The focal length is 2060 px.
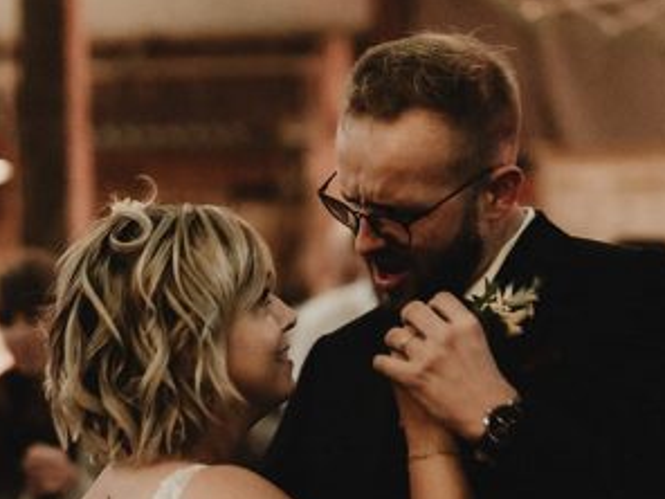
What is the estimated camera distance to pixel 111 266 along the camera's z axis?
2460mm

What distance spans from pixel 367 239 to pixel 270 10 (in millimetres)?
6212

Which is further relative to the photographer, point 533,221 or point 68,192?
point 68,192

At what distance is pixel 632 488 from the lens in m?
2.42

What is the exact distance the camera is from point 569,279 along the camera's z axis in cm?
255

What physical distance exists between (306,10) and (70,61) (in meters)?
3.22

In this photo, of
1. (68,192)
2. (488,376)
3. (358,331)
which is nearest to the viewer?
(488,376)

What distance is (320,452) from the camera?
105 inches

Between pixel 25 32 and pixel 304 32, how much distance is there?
3232 millimetres

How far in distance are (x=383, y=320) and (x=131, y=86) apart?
642 cm

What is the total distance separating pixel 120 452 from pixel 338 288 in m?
4.13

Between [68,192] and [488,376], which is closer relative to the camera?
[488,376]

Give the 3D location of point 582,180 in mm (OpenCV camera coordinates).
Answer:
(977, -265, 8112)

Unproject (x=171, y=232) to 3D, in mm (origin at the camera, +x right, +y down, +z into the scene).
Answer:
(-193, -20, 2471)

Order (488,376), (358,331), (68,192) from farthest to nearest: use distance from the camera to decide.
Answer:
(68,192)
(358,331)
(488,376)

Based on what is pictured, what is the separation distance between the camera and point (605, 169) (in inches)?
322

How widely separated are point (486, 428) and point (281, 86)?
6.56 m

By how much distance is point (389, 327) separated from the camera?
8.83 ft

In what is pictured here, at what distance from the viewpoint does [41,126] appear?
5.46 meters

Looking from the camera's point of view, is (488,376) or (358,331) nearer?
(488,376)

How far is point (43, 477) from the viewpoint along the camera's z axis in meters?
4.43

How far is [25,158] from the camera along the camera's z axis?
550 cm

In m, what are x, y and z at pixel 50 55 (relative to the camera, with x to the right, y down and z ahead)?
(-0.75, -0.51, 5.46)
